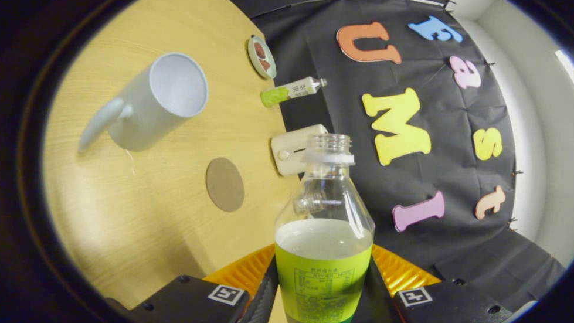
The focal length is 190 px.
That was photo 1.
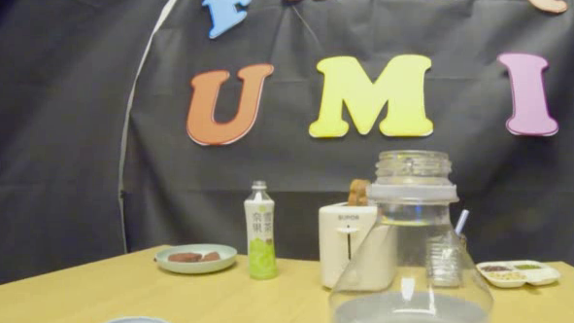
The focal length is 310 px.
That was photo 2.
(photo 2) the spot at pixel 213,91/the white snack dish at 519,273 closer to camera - the white snack dish at 519,273
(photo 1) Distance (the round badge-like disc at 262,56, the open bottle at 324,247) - 73.5 cm
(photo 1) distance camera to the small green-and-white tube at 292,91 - 55.4 cm
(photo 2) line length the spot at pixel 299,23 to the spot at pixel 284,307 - 96.9 cm
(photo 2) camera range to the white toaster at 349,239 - 49.0 cm
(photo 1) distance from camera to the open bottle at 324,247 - 9.0 cm
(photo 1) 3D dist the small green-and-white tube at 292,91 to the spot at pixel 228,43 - 29.5 cm
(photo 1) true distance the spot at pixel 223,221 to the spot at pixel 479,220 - 128.9 cm
